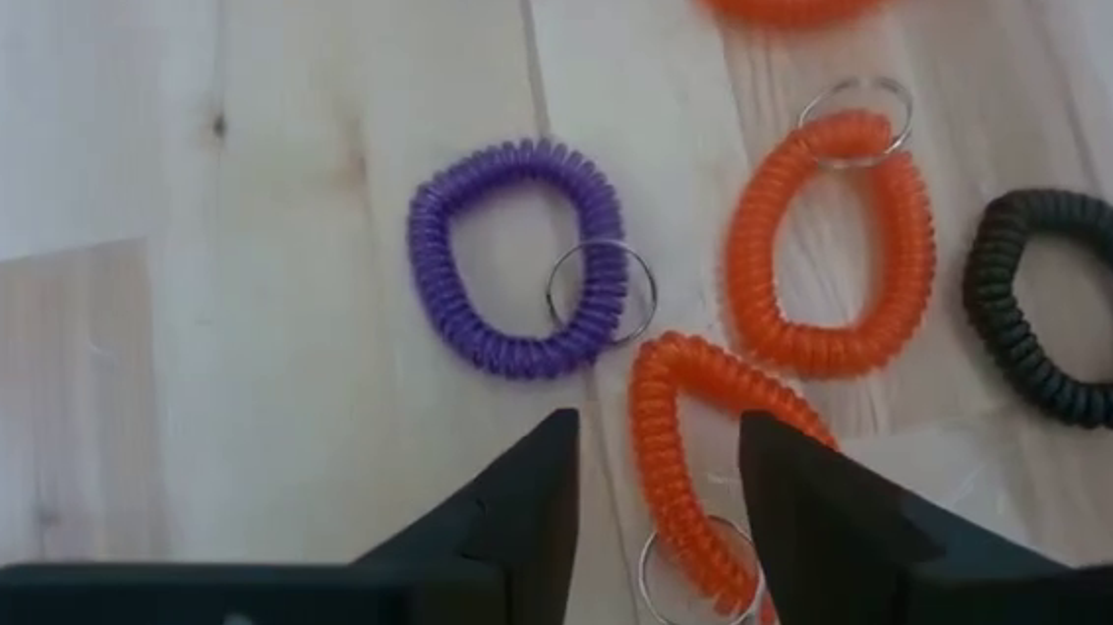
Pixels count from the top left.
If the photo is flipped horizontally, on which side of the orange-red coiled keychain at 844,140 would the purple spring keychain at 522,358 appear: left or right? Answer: right
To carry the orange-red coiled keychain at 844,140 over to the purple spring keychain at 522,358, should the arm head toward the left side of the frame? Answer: yes
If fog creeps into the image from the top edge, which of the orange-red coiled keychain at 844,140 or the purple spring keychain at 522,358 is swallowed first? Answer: the orange-red coiled keychain
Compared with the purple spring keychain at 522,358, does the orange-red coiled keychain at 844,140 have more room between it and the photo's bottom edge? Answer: yes
